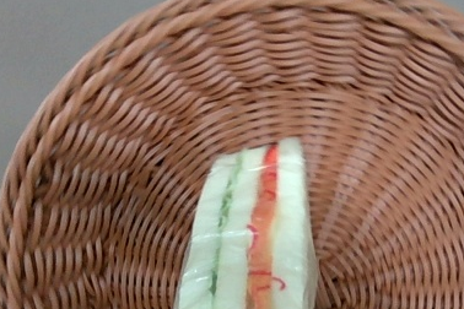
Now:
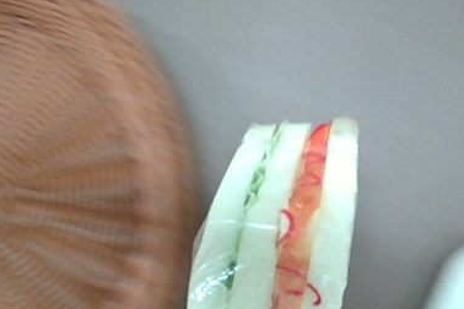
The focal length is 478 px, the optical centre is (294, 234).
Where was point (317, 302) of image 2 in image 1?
moved
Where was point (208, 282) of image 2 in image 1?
moved
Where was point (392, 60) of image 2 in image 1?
out of view
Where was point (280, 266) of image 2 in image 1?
moved
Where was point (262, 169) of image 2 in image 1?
moved
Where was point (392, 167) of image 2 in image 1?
out of view
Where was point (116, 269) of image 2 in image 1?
out of view
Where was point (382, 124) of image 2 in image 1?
out of view
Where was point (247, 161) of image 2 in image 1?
moved
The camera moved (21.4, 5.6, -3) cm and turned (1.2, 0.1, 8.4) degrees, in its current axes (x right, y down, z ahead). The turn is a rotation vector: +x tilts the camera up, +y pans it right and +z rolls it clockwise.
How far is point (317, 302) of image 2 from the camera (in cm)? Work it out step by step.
Same point in image 1: it moved, so can't triangulate
Depth by eye ≈ 14.1 cm
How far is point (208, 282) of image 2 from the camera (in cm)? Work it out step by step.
Same point in image 1: it moved, so can't triangulate
Depth by eye ≈ 14.4 cm
